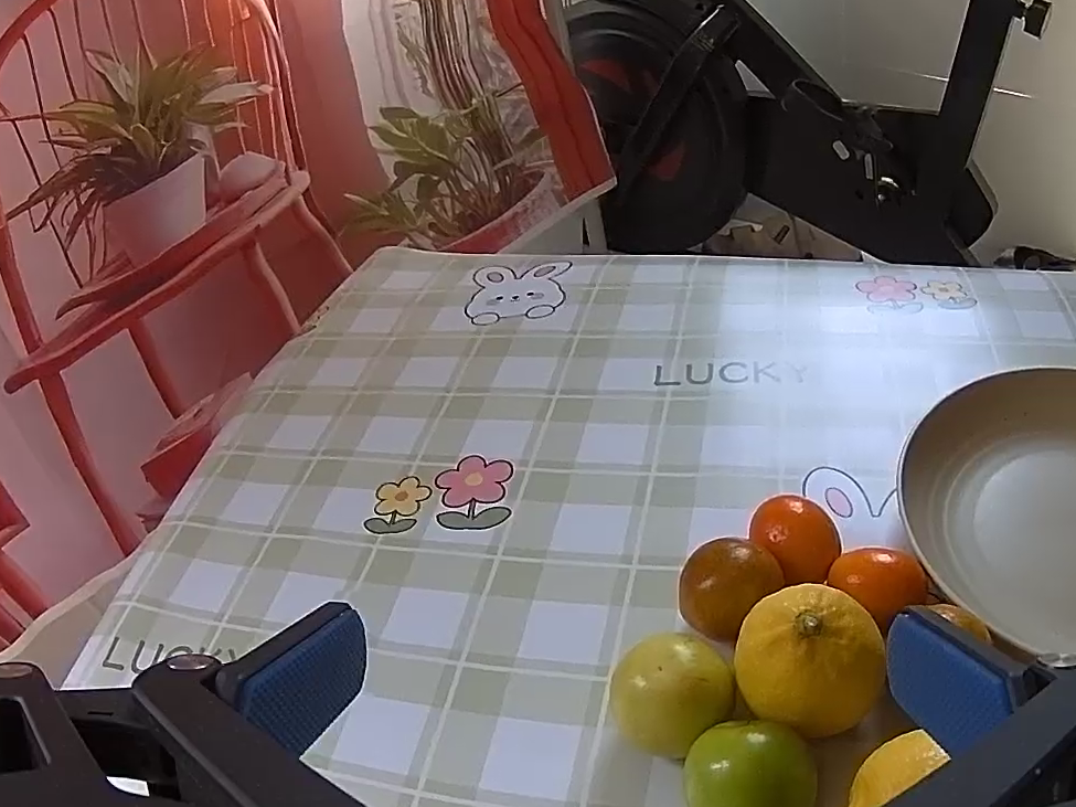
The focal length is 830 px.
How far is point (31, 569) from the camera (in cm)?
71.9
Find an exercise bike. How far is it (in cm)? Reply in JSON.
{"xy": [667, 38], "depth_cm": 116.9}
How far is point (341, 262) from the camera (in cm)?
100.6
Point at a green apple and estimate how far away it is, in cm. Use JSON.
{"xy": [746, 775], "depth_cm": 24.2}
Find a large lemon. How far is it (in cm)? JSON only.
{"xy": [807, 661], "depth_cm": 25.4}
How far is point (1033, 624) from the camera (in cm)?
30.7
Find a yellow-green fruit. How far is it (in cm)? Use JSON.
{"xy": [672, 686], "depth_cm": 27.2}
